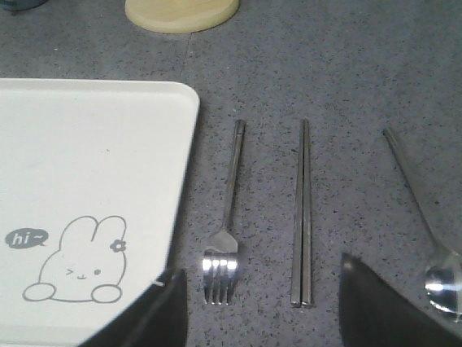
Q: If a printed copy of the photo were rotated by 180 degrees twice, where would the spoon located at (452, 287) be, left or right?
A. right
B. left
A: A. right
Q: To drag the fork located at (220, 257) away from the spoon located at (452, 287), should I pull it leftward in the picture?
A. yes
B. no
A: A. yes
